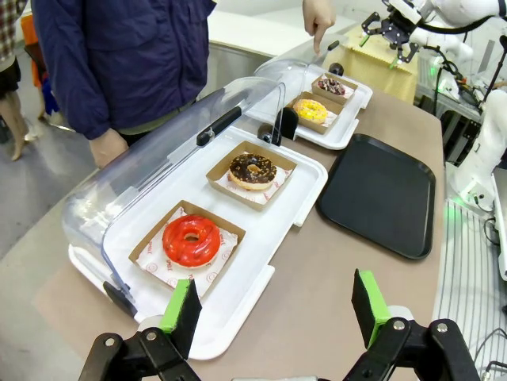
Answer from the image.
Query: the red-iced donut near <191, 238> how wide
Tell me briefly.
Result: Maybe 3.5 inches.
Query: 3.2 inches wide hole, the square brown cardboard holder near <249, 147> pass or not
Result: no
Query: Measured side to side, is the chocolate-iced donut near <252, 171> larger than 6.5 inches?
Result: no
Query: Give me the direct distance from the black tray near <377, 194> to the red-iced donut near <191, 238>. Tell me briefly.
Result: ~16.2 inches
